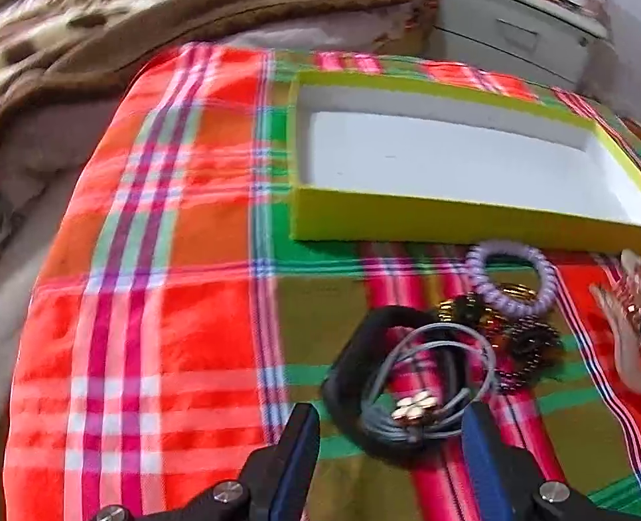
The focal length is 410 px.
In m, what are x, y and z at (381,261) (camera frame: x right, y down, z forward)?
(0.030, 0.001, 0.202)

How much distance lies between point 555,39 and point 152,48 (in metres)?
0.830

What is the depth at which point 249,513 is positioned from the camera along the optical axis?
71 millimetres

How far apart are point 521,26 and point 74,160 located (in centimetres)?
91.3

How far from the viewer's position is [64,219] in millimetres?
208

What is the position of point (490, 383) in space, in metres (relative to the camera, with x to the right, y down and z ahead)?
(0.065, 0.047, 0.142)

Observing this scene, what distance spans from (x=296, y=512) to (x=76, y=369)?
0.397 feet

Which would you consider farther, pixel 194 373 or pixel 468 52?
pixel 468 52

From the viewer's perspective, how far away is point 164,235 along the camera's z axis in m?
0.201

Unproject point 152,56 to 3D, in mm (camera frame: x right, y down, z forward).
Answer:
(-212, -249, 425)

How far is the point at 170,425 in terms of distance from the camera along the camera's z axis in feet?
0.456

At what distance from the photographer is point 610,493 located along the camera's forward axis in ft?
0.405

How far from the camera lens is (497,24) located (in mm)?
779

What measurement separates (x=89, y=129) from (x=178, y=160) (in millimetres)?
228

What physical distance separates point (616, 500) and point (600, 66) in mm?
1296

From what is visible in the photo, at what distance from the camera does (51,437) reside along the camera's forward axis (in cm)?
12.7

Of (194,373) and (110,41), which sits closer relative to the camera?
(194,373)

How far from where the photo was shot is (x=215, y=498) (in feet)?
0.236

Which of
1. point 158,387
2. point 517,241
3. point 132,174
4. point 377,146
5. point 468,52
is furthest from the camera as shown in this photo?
point 468,52

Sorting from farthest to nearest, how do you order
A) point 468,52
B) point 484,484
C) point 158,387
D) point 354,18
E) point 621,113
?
point 621,113 → point 468,52 → point 354,18 → point 158,387 → point 484,484

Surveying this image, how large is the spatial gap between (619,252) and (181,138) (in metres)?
0.305

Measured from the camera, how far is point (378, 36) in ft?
2.377

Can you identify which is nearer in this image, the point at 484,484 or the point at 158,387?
the point at 484,484
